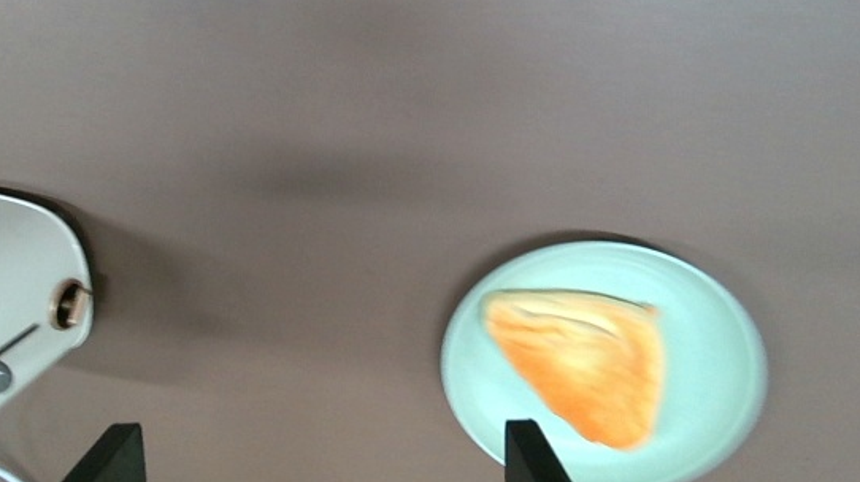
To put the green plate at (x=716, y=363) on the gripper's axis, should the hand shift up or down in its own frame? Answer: down
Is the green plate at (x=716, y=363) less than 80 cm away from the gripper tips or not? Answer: yes
